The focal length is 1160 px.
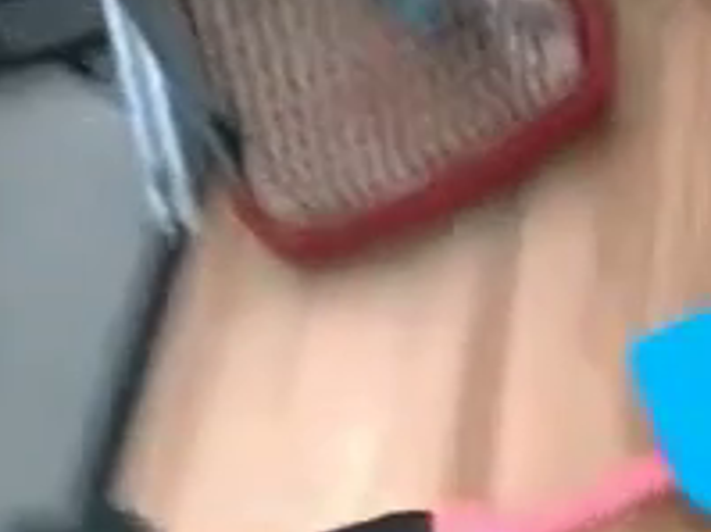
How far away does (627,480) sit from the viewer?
0.33 m

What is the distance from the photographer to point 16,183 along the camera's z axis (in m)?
2.17

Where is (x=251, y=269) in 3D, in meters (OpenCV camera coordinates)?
(-0.039, 0.002, 0.467)

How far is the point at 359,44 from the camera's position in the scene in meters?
0.39

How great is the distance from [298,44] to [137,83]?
130mm

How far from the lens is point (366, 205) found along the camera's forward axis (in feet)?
1.39

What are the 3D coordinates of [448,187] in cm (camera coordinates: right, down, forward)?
(3.4, -2.8, 41.9)

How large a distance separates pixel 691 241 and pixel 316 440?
0.14 metres

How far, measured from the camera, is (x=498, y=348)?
0.39 m

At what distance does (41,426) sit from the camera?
175.4cm

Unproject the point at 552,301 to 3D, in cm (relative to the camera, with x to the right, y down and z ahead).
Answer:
(6.7, 1.2, 38.9)

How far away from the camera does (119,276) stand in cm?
188.1

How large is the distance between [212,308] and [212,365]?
1.10 inches

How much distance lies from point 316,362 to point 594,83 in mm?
143

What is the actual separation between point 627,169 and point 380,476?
5.52 inches

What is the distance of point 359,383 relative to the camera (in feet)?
1.34

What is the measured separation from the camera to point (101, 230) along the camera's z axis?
1971mm

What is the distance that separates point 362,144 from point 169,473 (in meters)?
0.14
